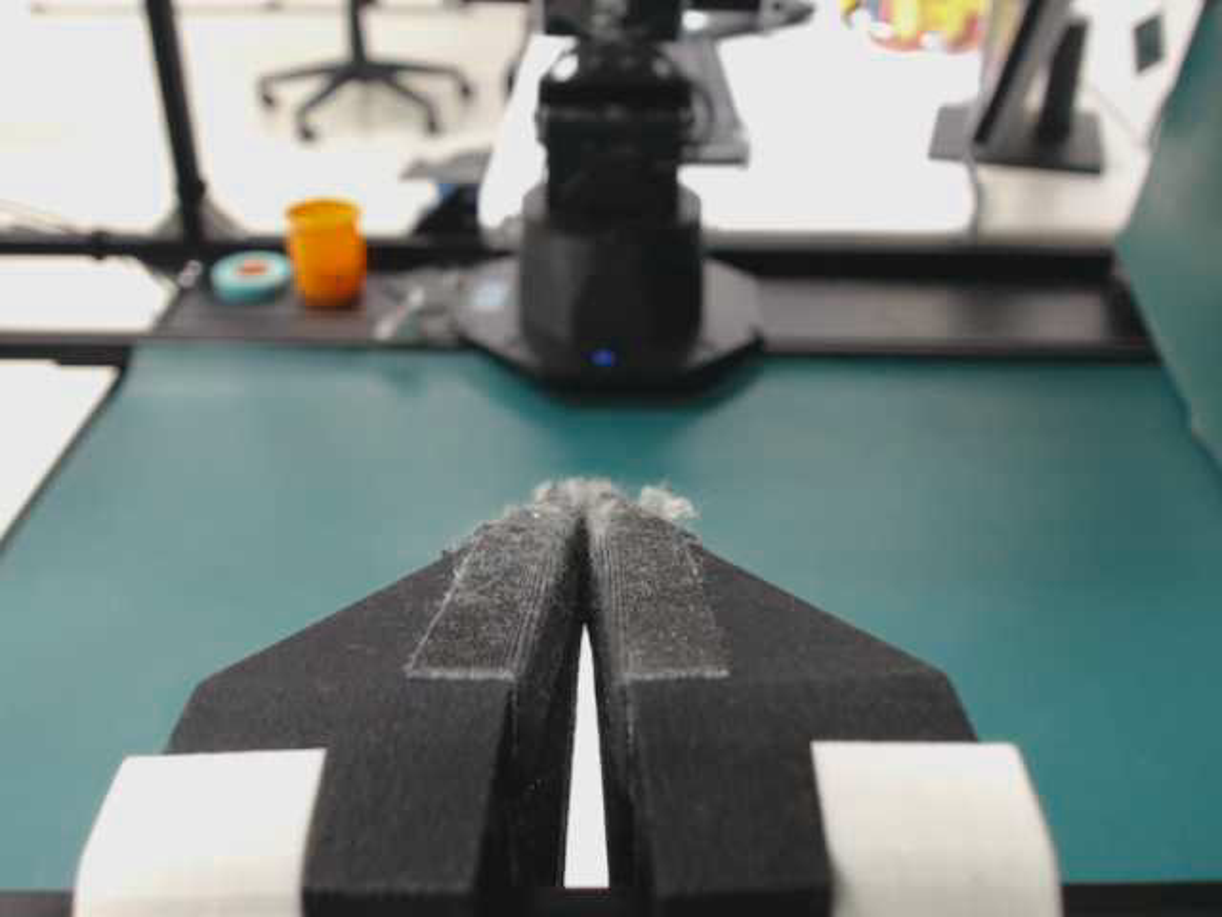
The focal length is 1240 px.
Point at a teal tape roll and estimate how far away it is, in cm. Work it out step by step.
Position in the image: (251, 277)
Opposite edges: (209, 277), (291, 277)
Apparent size = 291 - 209 = 82 px
Physical size ≈ 6.2 cm
Depth = focal length × physical size / apparent size = 1240 × 6.2 / 82 = 93.8 cm
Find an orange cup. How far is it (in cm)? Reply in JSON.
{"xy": [327, 251], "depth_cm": 91.3}
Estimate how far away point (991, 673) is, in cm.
57.7
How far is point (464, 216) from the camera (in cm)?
107.8
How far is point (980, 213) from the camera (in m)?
1.125
